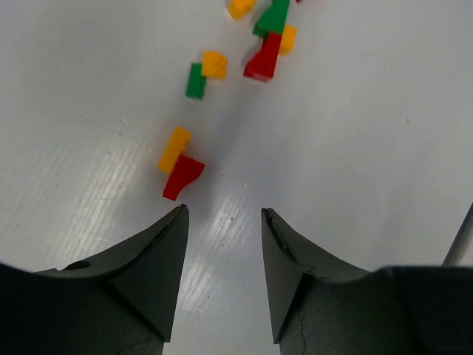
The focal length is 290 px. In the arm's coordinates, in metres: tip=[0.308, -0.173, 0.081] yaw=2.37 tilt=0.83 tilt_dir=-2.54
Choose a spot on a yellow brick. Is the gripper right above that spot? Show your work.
Yellow brick: at (179, 138)
Where the gripper would land: (208, 195)
Error right in the image ~ -0.021 m
Error up in the image ~ 0.041 m
Image right, in the arm's axes = (cos(yaw), sin(yaw)) = (cos(2.37), sin(2.37)) = (-0.717, 0.697)
Image up, in the arm's axes = (-sin(yaw), cos(yaw)) = (-0.697, -0.717)
Move = error right * image right + error up * image up = -0.021 * (-0.717, 0.697) + 0.041 * (-0.697, -0.717) = (-0.014, -0.044) m
Goal = tip + move = (0.308, -0.173) + (-0.014, -0.044) = (0.294, -0.217) m
Distance to move = sqrt((-0.014)**2 + (-0.044)**2) = 0.046 m
Lined up (within 0.02 m)? 0.046 >= 0.02, so no
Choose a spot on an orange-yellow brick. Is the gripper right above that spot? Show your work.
Orange-yellow brick: at (214, 63)
Where the gripper would land: (208, 195)
Error right in the image ~ 0.003 m
Error up in the image ~ 0.093 m
Image right, in the arm's axes = (cos(yaw), sin(yaw)) = (cos(2.37), sin(2.37)) = (-0.717, 0.697)
Image up, in the arm's axes = (-sin(yaw), cos(yaw)) = (-0.697, -0.717)
Move = error right * image right + error up * image up = 0.003 * (-0.717, 0.697) + 0.093 * (-0.697, -0.717) = (-0.067, -0.065) m
Goal = tip + move = (0.308, -0.173) + (-0.067, -0.065) = (0.241, -0.238) m
Distance to move = sqrt((-0.067)**2 + (-0.065)**2) = 0.093 m
Lined up (within 0.02 m)? 0.093 >= 0.02, so no
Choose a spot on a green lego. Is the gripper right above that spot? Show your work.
Green lego: at (196, 86)
Where the gripper would land: (208, 195)
Error right in the image ~ -0.010 m
Error up in the image ~ 0.078 m
Image right, in the arm's axes = (cos(yaw), sin(yaw)) = (cos(2.37), sin(2.37)) = (-0.717, 0.697)
Image up, in the arm's axes = (-sin(yaw), cos(yaw)) = (-0.697, -0.717)
Move = error right * image right + error up * image up = -0.010 * (-0.717, 0.697) + 0.078 * (-0.697, -0.717) = (-0.047, -0.063) m
Goal = tip + move = (0.308, -0.173) + (-0.047, -0.063) = (0.261, -0.236) m
Distance to move = sqrt((-0.047)**2 + (-0.063)**2) = 0.079 m
Lined up (within 0.02 m)? 0.079 >= 0.02, so no
